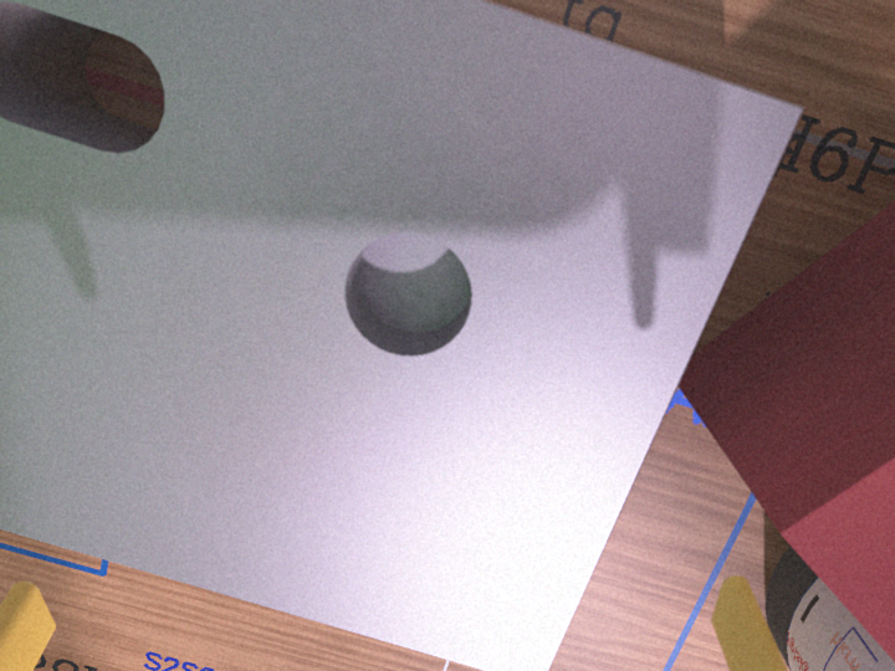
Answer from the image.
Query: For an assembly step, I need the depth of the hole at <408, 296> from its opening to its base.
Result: Around 15 millimeters.
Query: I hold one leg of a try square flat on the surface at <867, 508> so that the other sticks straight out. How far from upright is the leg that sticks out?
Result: Around 0°.
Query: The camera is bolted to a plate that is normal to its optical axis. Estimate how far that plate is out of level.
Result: Around 18°.
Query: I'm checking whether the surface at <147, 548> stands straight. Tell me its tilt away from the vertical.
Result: Around 90°.
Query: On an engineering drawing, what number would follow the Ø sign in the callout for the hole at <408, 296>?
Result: Around 24 millimeters.
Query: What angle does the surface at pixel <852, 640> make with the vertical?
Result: Around 0°.
